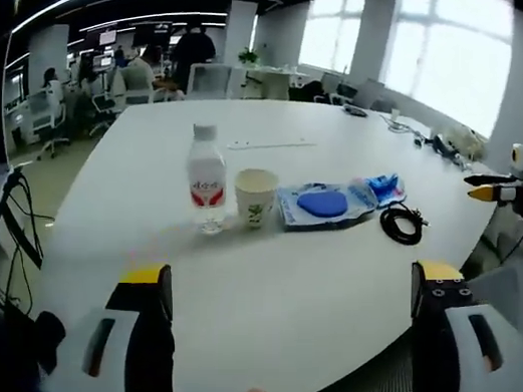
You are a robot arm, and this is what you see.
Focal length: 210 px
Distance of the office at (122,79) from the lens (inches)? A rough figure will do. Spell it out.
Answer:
sixty-nine inches
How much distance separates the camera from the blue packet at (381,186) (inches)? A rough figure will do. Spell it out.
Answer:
nineteen inches
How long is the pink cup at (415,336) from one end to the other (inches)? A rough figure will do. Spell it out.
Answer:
not visible
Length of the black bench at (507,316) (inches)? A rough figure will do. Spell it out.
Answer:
not in view
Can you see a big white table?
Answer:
yep
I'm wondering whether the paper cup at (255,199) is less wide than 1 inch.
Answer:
nope
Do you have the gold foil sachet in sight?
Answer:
nope
